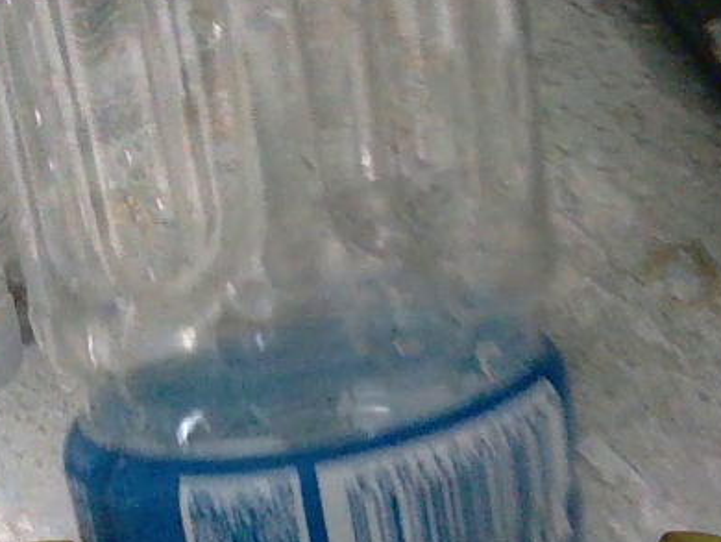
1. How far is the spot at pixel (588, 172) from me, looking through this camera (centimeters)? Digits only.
12.4
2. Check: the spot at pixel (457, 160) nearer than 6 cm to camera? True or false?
false
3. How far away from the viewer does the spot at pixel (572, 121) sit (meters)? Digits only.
0.123
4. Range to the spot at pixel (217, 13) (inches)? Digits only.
4.7
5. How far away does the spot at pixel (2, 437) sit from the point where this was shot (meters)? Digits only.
0.129
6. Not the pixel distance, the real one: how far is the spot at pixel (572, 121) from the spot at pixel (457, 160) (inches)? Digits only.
0.8
